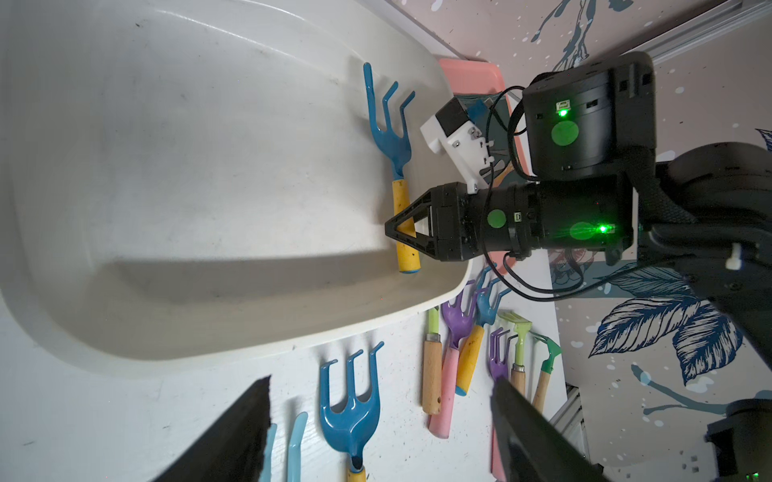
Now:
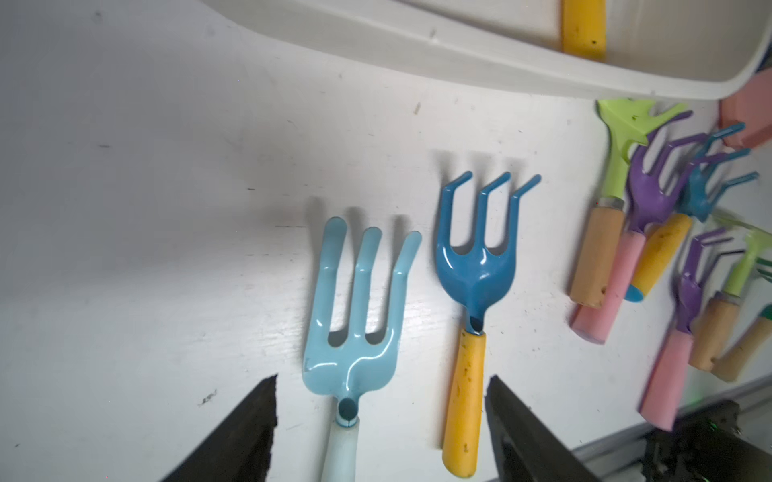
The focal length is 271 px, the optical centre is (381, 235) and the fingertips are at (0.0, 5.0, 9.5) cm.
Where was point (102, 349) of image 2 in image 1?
out of view
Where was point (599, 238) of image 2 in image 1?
[430, 363]
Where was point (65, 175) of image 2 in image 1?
out of view
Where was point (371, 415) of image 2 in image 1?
out of view
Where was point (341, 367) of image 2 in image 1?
out of view
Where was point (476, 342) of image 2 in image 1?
[359, 479]
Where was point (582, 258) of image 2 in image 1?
[424, 378]
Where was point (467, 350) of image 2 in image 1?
out of view
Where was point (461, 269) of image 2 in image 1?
[340, 423]
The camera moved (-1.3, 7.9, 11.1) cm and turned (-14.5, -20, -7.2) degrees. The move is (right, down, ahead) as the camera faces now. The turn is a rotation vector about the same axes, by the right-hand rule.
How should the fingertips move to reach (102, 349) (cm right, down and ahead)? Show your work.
In image 1: out of view, so can't triangulate
Depth ≈ 13.5 cm
Right of the camera ≈ -13.9 cm
Down from the camera ≈ 5.4 cm
From the fingertips = (right, down, depth) − fingertips = (-13.9, 5.4, 13.5) − (0.0, 5.0, 9.5) = (-13.9, 0.4, 4.0) cm
Between the fingers? no
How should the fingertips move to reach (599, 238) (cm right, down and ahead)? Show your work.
In image 1: (430, 363)
Lens distortion: small
Without the rotation = (430, 363) rotated by (14.5, 20, 7.2) degrees = (516, 307)
Parallax in x = 516 − 599 = -83 px
Pixels from centre = 516 − 381 = 135 px
Depth = (focal length × move right − pixels from centre × move ahead) ÷ parallax = (271 × (-1.3) − 135 × 11.1) ÷ (-83) = (-352.3 − 1498.5) ÷ (-83) = -1850.8 ÷ (-83) = 22.3 cm
Right of the camera = (x − centre x) × depth ÷ focal length = (599 − 381) × 22.3 ÷ 271 = 17.9 cm
Down from the camera = (y − centre y) × depth ÷ focal length = (238 − 235) × 22.3 ÷ 271 = 0.2 cm
From the fingertips = (right, down, depth) − fingertips = (17.9, 0.2, 22.3) − (0.0, 5.0, 9.5) = (17.9, -4.8, 12.8) cm
Between the fingers? no
